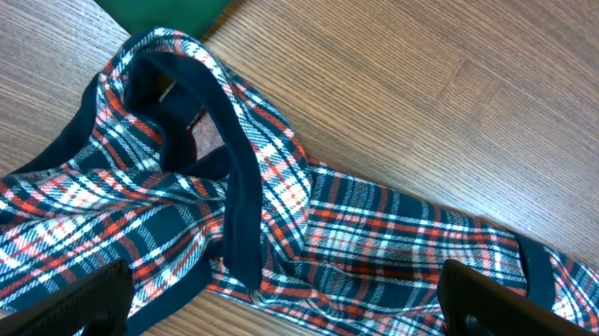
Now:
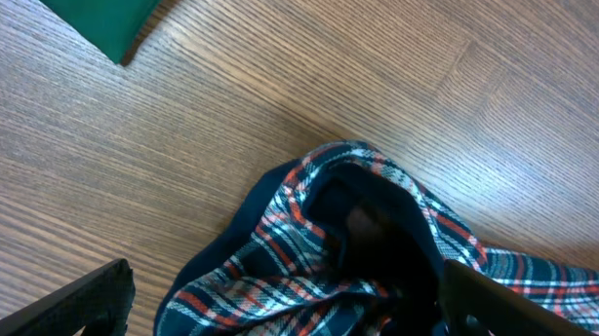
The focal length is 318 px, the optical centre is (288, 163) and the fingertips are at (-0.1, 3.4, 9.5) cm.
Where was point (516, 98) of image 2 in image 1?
[508, 108]
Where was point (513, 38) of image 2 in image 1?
[502, 57]
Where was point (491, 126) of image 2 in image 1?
[487, 132]
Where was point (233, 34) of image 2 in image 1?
[266, 52]
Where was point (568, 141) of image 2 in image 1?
[559, 148]
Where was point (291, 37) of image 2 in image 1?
[313, 55]
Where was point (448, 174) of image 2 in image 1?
[450, 175]
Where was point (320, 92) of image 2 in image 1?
[337, 100]
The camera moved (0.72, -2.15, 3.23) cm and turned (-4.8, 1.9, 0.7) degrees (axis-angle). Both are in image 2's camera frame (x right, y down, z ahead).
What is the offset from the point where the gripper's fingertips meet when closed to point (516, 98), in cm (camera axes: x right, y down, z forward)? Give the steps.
In image 1: (508, 108)
Lens distortion: small
With the camera's turn undone = (508, 108) rotated by (4.8, -1.9, -0.7) degrees = (496, 79)
Shift in x = 496 - 516 = -20 px
Pixels from centre = 496 - 288 = 208 px
Depth = (focal length * move right - pixels from centre * move ahead) / shift = (318 * 0.72 - 208 * 3.23) / (-20) = (228.96 - 671.84) / (-20) = -442.88 / (-20) = 22.1 cm
Right of the camera: about 16.1 cm
Down from the camera: about -4.6 cm
Offset = (right, down, depth) - fingertips = (16.1, -4.6, 22.1) - (-0.1, 3.4, 9.5) = (16.2, -8.0, 12.6) cm
If I closed now, would that point be between the fingertips? no
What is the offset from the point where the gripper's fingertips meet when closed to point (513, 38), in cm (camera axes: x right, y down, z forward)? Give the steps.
In image 1: (502, 57)
Lens distortion: small
With the camera's turn undone = (502, 57) rotated by (4.8, -1.9, -0.7) degrees = (492, 27)
Shift in x = 492 - 513 = -21 px
Pixels from centre = 492 - 288 = 204 px
Depth = (focal length * move right - pixels from centre * move ahead) / shift = (318 * 0.72 - 204 * 3.23) / (-21) = (228.96 - 658.92) / (-21) = -429.96 / (-21) = 20.5 cm
Right of the camera: about 14.8 cm
Down from the camera: about -8.2 cm
Offset = (right, down, depth) - fingertips = (14.8, -8.2, 20.5) - (-0.1, 3.4, 9.5) = (14.9, -11.6, 11.0) cm
If I closed now, would that point be between the fingertips? no
